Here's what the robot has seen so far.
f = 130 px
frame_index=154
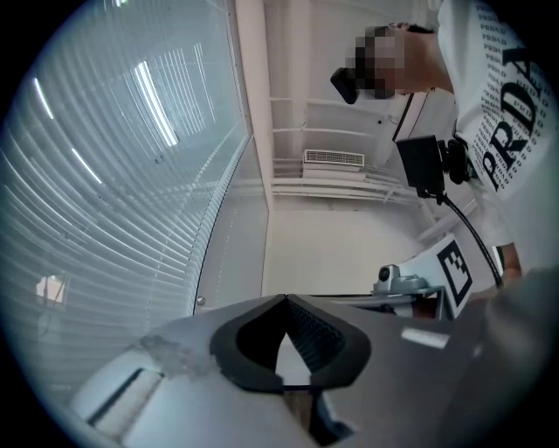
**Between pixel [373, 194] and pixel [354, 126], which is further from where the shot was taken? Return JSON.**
{"result": "pixel [373, 194]"}

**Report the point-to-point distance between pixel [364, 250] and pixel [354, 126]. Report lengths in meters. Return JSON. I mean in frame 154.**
{"result_m": 1.76}

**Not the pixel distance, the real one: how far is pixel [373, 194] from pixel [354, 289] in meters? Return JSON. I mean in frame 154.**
{"result_m": 1.50}

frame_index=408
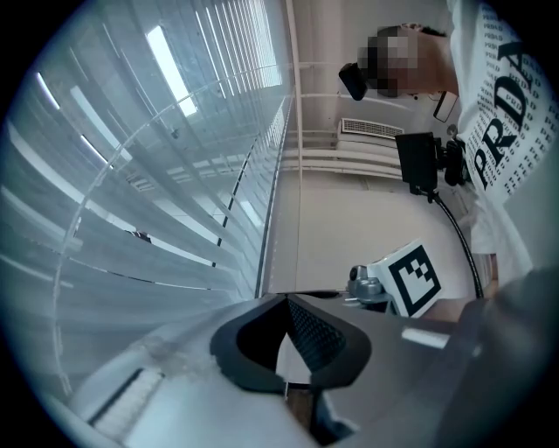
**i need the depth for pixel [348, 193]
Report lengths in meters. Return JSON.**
{"result_m": 1.72}

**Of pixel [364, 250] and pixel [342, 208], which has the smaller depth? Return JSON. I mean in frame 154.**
{"result": "pixel [364, 250]"}

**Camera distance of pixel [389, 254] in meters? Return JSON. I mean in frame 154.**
{"result_m": 1.72}

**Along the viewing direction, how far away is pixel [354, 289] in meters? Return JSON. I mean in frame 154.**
{"result_m": 1.53}

